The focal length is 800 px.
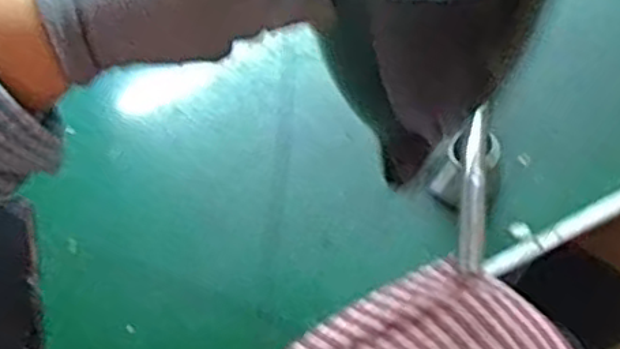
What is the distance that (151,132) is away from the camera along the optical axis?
676 mm

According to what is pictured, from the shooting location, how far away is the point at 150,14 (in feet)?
1.06

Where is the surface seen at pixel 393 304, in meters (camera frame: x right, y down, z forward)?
(0.060, 0.095, 0.580)

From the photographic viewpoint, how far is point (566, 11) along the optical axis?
2.390 feet

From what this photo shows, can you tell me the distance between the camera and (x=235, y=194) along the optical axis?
65.0 centimetres

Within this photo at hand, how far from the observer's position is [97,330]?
0.61 metres

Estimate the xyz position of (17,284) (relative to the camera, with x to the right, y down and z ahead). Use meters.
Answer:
(-0.233, 0.088, 0.628)

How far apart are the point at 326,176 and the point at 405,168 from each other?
163 mm

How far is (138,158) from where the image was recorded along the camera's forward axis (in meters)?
0.67

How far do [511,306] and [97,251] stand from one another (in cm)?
32.3

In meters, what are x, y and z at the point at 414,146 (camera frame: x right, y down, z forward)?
(0.064, -0.016, 0.499)

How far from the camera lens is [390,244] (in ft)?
2.14

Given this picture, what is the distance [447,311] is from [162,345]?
0.22 metres

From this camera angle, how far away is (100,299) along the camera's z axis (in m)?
0.62

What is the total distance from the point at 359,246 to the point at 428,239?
57 millimetres

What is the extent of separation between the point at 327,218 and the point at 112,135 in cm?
19.5

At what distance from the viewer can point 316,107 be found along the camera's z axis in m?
0.69
